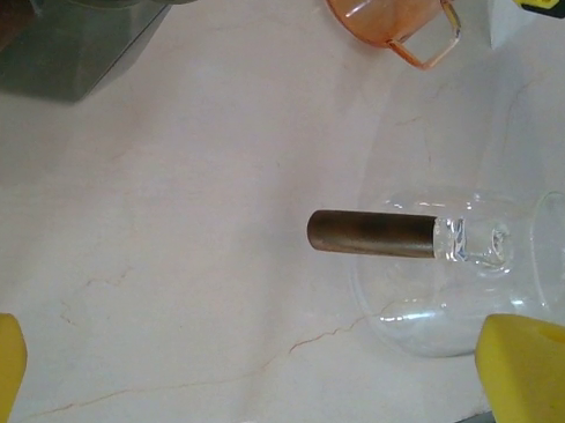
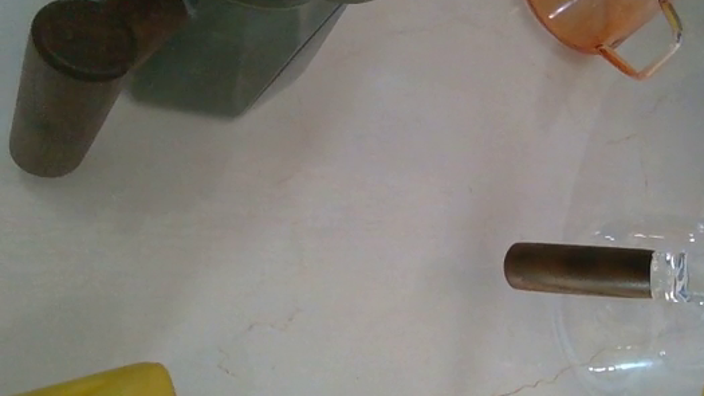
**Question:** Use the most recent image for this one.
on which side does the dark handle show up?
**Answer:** Right.

